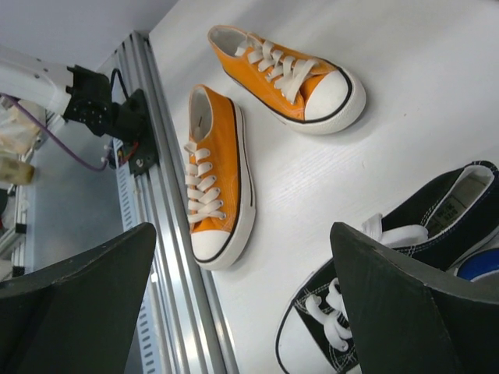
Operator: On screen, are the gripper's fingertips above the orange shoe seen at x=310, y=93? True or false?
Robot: False
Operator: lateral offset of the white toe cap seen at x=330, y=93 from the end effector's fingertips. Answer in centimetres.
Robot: Right 9.2cm
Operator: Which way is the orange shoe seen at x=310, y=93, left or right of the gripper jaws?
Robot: Right
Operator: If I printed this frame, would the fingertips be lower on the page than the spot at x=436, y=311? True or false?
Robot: False
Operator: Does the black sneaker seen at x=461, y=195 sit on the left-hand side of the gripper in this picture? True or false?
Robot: False
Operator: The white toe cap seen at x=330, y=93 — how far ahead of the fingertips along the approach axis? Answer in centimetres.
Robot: Around 21.0cm
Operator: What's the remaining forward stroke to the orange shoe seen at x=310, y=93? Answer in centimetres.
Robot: Around 22.2cm
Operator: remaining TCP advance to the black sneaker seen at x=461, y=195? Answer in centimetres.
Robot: Around 7.7cm
